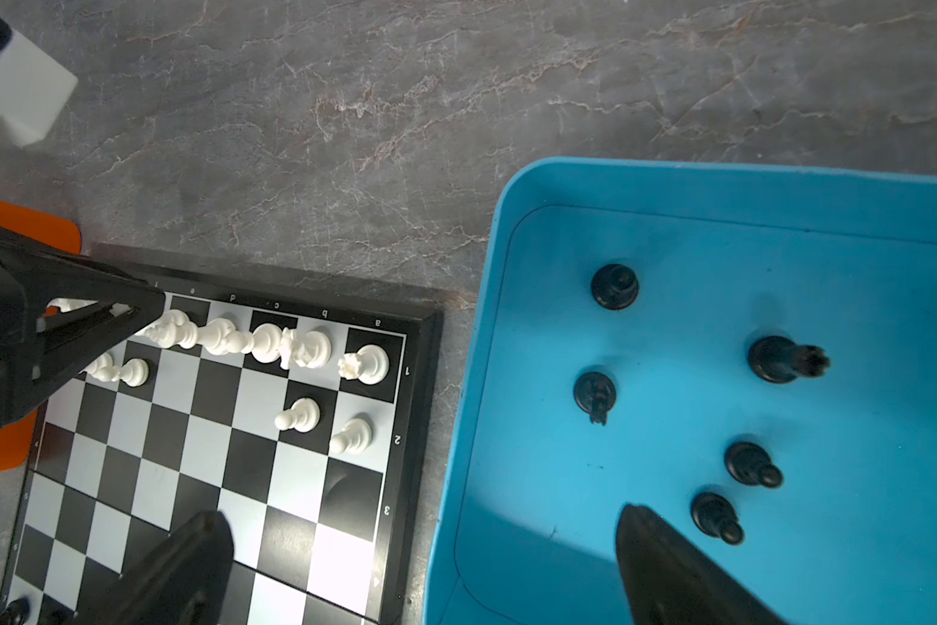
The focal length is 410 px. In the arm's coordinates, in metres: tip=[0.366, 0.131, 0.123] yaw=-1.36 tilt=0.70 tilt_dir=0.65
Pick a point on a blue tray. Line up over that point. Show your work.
Blue tray: pixel (865, 265)
Going straight down, the gripper lands at: (492, 441)
Gap right in the image ≈ 0.149 m
Gap up in the image ≈ 0.069 m
Image right, in the arm's axes = (cos(yaw), sin(yaw)) = (cos(-1.36), sin(-1.36)) = (0.209, -0.978)
Image up, in the arm's axes = (-sin(yaw), cos(yaw)) = (0.978, 0.209)
Move = gap right * image right + gap up * image up = 0.149 * (0.209, -0.978) + 0.069 * (0.978, 0.209) = (0.099, -0.131) m
Target = tip + move = (0.366, 0.131) + (0.099, -0.131) = (0.465, 0.000) m
Length of the move = sqrt(0.099^2 + (-0.131)^2) = 0.164 m
Lined up to begin with (within 0.02 m)? 0.164 >= 0.02, so no
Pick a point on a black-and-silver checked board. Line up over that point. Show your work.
Black-and-silver checked board: pixel (151, 453)
Going straight down, the gripper lands at: (492, 441)
Gap right in the image ≈ -0.203 m
Gap up in the image ≈ -0.014 m
Image right, in the arm's axes = (cos(yaw), sin(yaw)) = (cos(-1.36), sin(-1.36)) = (0.209, -0.978)
Image up, in the arm's axes = (-sin(yaw), cos(yaw)) = (0.978, 0.209)
Move = gap right * image right + gap up * image up = -0.203 * (0.209, -0.978) + (-0.014) * (0.978, 0.209) = (-0.056, 0.196) m
Target = tip + move = (0.366, 0.131) + (-0.056, 0.196) = (0.310, 0.327) m
Length of the move = sqrt((-0.056)^2 + 0.196^2) = 0.204 m
Lined up to begin with (within 0.02 m)? 0.204 >= 0.02, so no
